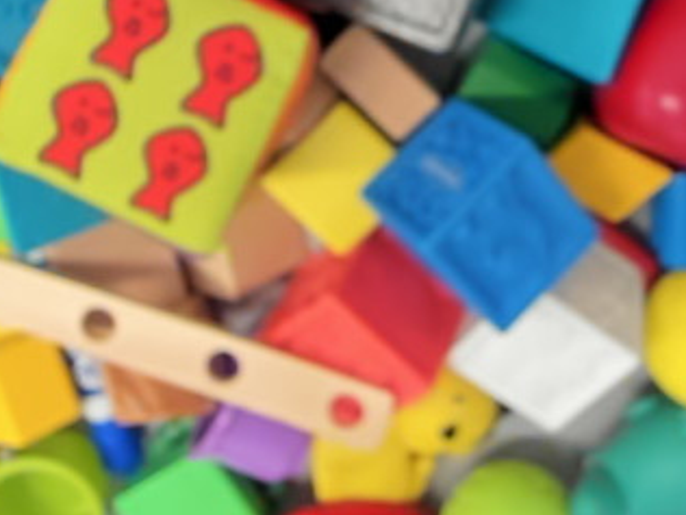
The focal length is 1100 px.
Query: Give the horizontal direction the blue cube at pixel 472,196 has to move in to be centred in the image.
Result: left
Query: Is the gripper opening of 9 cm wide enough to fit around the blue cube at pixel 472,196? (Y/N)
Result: Y
